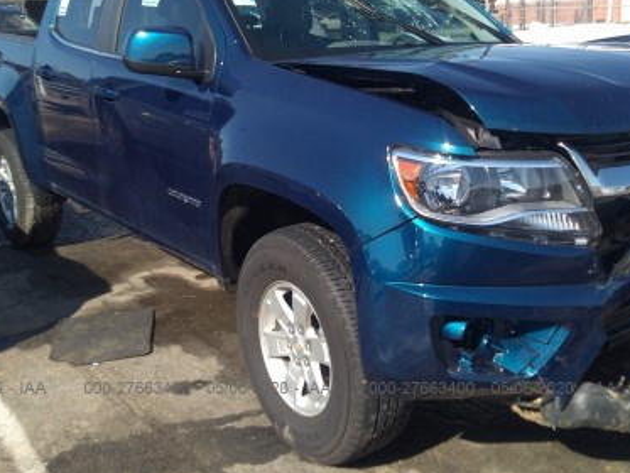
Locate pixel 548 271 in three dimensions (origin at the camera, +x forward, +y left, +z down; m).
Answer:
(2.43, -0.71, 0.11)

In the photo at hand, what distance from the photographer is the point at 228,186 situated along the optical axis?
128 inches

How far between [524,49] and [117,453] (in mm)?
2317

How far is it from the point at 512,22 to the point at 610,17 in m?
5.61

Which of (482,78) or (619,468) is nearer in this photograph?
(482,78)

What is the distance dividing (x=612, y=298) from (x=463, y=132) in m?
0.70

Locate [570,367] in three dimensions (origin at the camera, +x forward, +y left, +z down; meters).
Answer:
(2.51, -0.80, 0.41)

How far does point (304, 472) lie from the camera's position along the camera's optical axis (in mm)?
3114

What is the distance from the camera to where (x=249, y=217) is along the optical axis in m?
3.45

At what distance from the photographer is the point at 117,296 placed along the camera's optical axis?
5082 millimetres

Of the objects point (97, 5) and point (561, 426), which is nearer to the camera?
point (561, 426)

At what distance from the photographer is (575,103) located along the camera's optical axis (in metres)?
2.46

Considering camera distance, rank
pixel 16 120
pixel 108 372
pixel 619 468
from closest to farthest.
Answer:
1. pixel 619 468
2. pixel 108 372
3. pixel 16 120

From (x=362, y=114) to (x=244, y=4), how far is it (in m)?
1.16

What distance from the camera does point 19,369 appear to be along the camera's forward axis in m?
4.13

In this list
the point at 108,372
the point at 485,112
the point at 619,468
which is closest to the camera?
the point at 485,112

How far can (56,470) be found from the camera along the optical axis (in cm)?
323

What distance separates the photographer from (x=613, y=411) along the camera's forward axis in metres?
2.56

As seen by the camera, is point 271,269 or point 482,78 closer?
point 482,78

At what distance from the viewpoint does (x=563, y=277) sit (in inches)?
96.7

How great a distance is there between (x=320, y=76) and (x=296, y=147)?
302mm

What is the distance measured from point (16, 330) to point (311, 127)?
2600mm

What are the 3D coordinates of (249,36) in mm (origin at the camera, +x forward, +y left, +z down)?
(3338, 276, -839)
